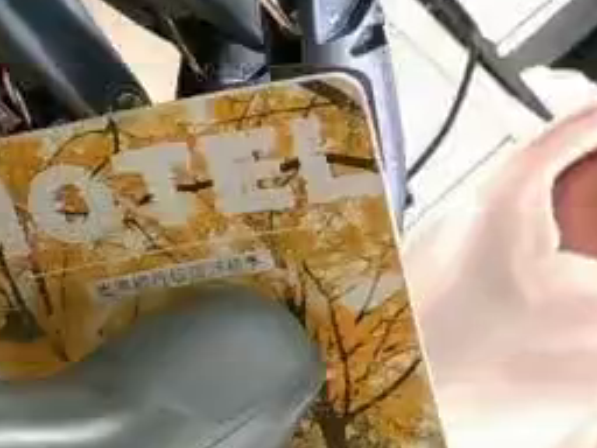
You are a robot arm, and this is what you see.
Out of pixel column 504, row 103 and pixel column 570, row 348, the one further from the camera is pixel column 570, row 348.
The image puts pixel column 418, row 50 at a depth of 0.51 m.
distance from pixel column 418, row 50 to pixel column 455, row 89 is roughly 0.04 m
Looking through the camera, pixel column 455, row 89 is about 0.54 m away.
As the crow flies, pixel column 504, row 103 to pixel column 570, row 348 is 0.22 m.
